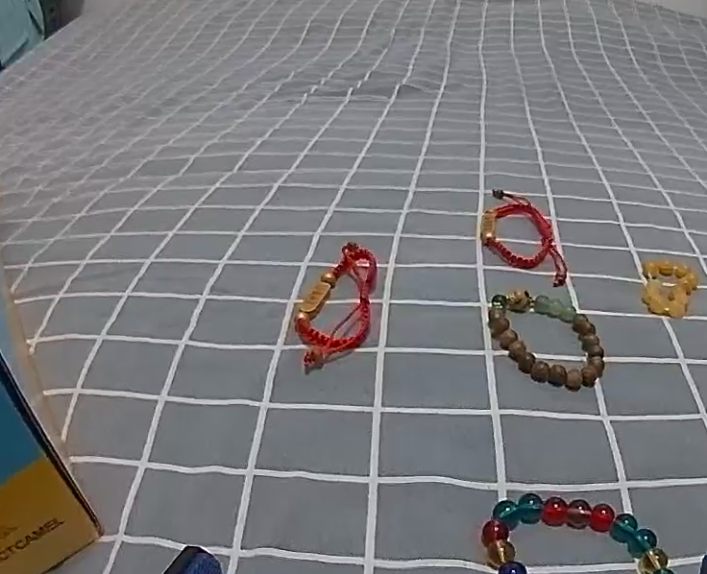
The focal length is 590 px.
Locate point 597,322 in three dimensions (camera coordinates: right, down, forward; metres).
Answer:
(0.125, 0.016, 0.287)

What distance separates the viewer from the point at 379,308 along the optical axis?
30.3 cm

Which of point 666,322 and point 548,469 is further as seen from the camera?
point 666,322

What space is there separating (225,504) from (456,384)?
0.112 m

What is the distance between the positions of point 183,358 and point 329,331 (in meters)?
0.073

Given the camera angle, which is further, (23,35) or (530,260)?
(23,35)

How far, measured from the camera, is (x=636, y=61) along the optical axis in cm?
81.8

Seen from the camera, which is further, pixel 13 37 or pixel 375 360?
pixel 13 37

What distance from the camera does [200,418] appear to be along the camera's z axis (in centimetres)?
24.9

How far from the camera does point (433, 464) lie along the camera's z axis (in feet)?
0.724

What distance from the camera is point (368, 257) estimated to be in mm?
330

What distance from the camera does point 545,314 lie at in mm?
293

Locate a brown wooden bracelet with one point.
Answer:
(546,341)

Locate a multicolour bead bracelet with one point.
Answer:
(577, 564)

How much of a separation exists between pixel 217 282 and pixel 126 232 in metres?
0.110

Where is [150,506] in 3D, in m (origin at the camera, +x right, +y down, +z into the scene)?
(-0.083, 0.082, 0.212)

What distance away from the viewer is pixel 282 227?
38.3 centimetres

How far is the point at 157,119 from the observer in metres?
0.640

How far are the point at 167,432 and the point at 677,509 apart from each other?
0.215 m
